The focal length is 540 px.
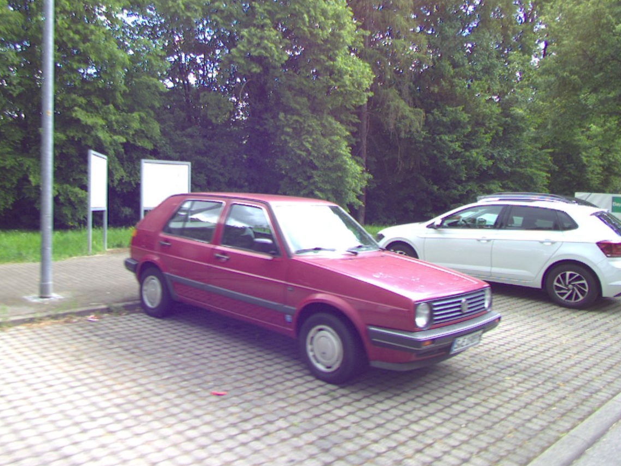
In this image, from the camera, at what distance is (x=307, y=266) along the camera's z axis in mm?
4637

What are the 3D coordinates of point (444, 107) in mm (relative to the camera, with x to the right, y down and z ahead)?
(6257, -5777, 27074)

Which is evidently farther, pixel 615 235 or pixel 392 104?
pixel 392 104

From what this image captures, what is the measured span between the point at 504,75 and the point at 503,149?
4475mm

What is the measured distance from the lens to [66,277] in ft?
23.8

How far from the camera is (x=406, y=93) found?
79.6 feet

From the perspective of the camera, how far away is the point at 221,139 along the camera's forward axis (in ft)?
79.0

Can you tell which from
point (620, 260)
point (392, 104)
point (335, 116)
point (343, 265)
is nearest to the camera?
point (343, 265)

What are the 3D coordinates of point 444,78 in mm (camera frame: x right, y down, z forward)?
(6179, -7025, 26635)

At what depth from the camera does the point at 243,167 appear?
2397cm

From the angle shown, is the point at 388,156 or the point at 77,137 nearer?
the point at 77,137

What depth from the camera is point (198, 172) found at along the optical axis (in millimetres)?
22387

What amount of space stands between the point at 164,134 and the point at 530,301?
649 inches

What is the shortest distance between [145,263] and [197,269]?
1.16 meters

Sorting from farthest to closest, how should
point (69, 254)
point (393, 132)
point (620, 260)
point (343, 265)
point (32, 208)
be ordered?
point (393, 132) > point (32, 208) > point (69, 254) > point (620, 260) > point (343, 265)

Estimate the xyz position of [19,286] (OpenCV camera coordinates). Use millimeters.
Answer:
(-3690, 676, 6459)

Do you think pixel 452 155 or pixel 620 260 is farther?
pixel 452 155

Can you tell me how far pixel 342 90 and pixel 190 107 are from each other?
8185mm

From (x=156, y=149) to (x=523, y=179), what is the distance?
701 inches

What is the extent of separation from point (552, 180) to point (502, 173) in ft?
9.87

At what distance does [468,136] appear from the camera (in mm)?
26960

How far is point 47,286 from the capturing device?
6.11 meters

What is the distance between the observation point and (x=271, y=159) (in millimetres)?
26907
